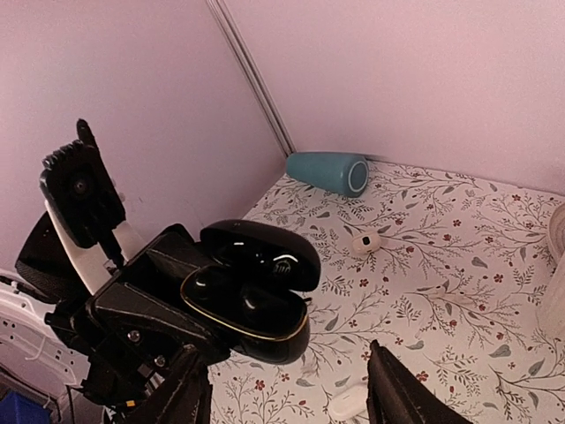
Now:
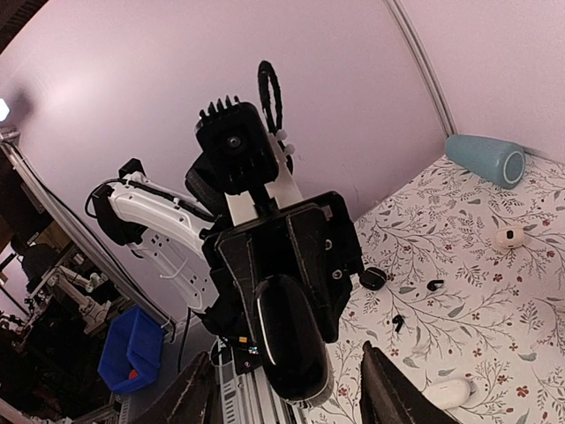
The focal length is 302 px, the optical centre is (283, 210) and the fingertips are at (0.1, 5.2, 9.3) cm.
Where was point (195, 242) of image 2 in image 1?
[42, 327]
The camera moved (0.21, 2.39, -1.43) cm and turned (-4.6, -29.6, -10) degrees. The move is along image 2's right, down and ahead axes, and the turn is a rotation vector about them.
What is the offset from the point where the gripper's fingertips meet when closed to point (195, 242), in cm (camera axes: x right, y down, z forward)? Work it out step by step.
In image 1: (42, 327)
Lens distortion: too large to triangulate
Estimated depth ≈ 33.9 cm
Right of the camera ≈ -10.2 cm
Down from the camera ≈ 3.7 cm
From the fingertips = (right, down, depth) − fingertips = (-10.2, 3.7, 33.9) − (0.1, 5.2, 9.3) = (-10.3, -1.5, 24.6) cm
Between the fingers? no
